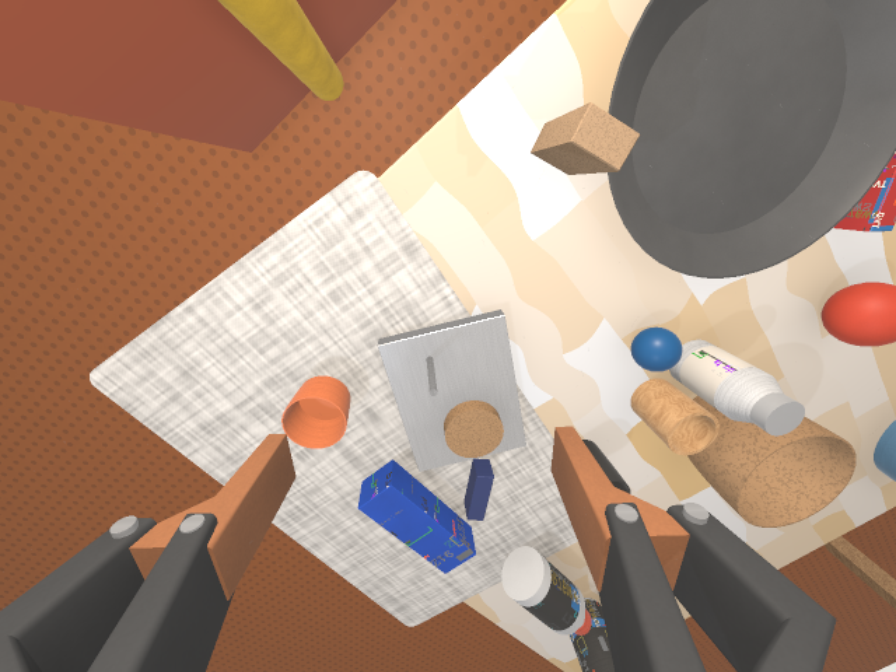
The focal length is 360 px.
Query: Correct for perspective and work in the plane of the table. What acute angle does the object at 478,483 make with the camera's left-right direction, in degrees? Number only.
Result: 82
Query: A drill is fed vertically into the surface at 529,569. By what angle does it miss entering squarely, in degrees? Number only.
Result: 90
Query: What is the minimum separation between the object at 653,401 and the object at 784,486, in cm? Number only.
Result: 1.0
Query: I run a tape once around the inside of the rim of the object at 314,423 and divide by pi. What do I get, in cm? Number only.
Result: 4.9
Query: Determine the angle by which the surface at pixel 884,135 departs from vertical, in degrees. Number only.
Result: 51
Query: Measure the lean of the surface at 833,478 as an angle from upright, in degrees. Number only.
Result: 0
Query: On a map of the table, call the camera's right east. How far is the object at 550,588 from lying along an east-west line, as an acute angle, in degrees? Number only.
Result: 51
